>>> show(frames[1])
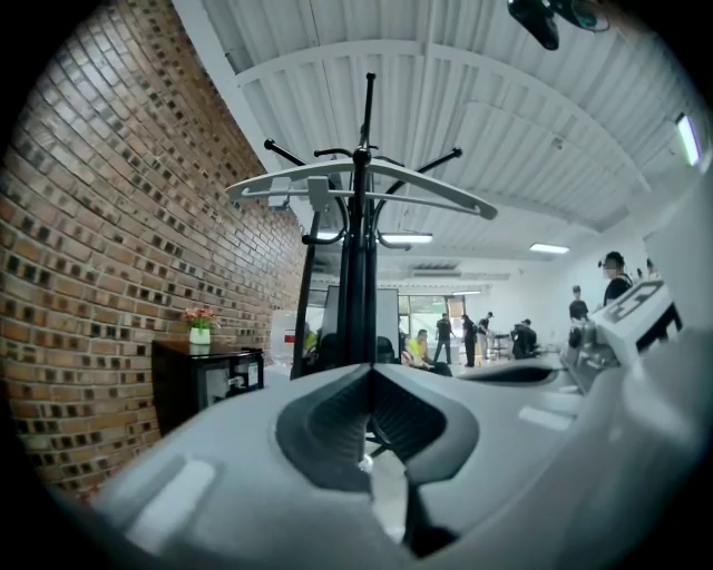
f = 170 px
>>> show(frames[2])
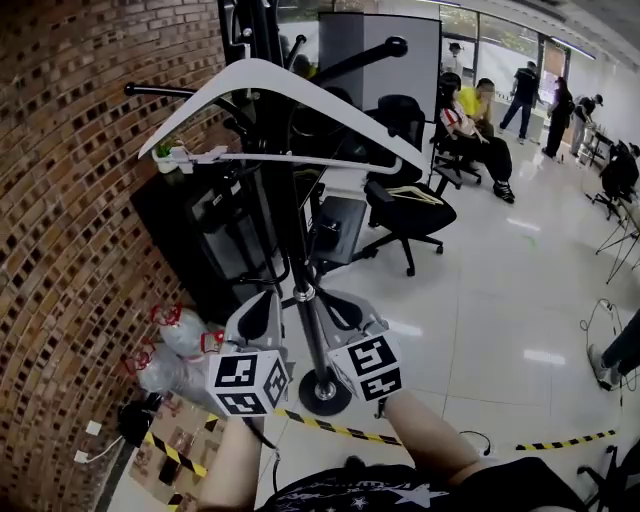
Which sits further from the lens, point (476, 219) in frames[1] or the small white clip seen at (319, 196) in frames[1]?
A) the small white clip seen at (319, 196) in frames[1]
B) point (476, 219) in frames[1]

B

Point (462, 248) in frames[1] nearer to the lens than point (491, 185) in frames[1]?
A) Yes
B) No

B

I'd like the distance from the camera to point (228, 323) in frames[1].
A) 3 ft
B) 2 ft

A

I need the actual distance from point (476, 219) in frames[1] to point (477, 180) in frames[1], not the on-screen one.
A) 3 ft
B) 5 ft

A

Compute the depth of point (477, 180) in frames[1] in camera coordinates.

5 ft

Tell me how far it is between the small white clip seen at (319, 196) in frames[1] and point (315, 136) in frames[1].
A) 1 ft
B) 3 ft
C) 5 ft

C

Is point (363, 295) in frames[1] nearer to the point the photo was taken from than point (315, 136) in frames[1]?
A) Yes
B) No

A

